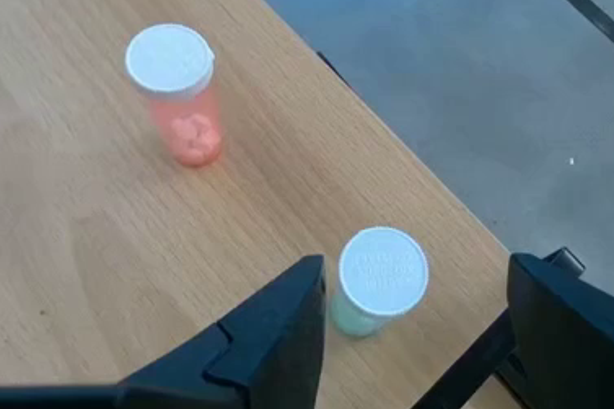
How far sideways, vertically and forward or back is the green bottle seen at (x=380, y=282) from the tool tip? I'd say 0.9 centimeters left, 2.3 centimeters down and 3.6 centimeters forward.
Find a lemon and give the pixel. I can't answer that: there isn't a lemon in the photo.
